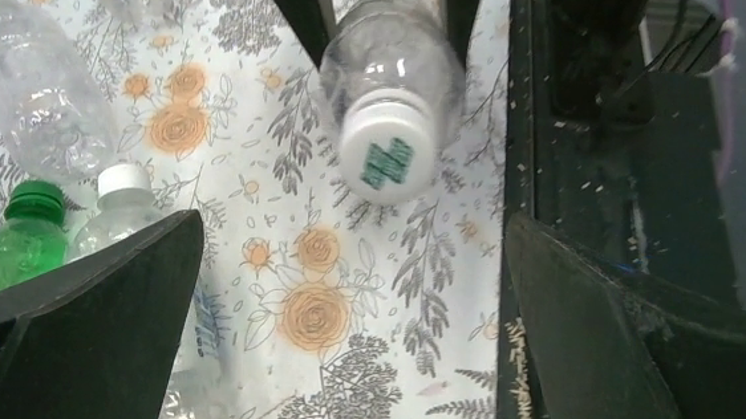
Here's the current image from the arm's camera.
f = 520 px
Distance to the camera of the white cap located at column 389, row 143, compared with the green bottle located at column 27, row 249: closer.
If the white cap located at column 389, row 143 were picked up and set down at the green bottle located at column 27, row 249, it would have traveled across the image to the left.
